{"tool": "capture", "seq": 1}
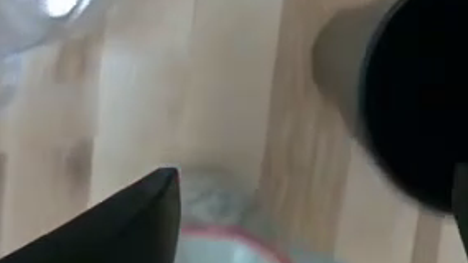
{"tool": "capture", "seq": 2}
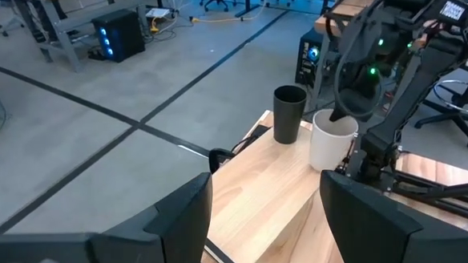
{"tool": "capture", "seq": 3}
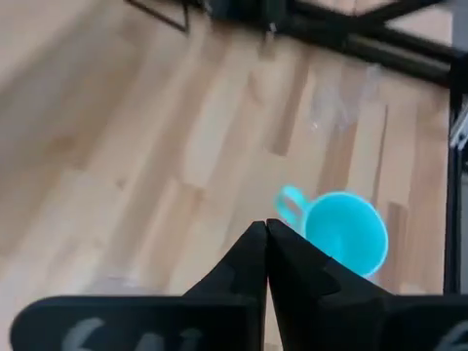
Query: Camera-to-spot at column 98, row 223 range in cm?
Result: Approximately 37.4 centimetres.
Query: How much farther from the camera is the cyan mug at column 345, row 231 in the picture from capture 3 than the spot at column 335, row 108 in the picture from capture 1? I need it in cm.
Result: 6.7 centimetres.
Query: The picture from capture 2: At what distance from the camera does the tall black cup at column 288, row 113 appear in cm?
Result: Approximately 58.3 centimetres.
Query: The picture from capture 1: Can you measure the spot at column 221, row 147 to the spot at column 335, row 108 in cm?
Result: Approximately 6.3 centimetres.
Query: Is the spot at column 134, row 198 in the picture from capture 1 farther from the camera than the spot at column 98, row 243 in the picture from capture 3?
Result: Nope.
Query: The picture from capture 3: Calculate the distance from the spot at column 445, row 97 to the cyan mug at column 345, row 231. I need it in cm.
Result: Approximately 33.1 centimetres.
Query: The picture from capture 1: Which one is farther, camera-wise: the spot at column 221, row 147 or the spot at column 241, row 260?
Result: The spot at column 221, row 147.
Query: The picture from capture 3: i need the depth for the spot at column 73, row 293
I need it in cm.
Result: Approximately 34.2 centimetres.
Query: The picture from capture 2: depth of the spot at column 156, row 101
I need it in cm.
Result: Approximately 261.2 centimetres.
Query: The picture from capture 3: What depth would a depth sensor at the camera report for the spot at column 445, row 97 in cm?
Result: Approximately 50.7 centimetres.
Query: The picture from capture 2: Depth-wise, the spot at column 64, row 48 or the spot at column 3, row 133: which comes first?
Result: The spot at column 3, row 133.
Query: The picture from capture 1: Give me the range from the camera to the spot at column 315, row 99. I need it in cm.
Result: Approximately 28.0 centimetres.
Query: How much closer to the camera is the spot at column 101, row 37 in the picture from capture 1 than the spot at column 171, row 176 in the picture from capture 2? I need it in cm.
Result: 159.8 centimetres.
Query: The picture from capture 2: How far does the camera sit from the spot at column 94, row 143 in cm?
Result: Approximately 216.8 centimetres.
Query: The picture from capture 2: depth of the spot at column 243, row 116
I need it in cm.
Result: Approximately 236.3 centimetres.
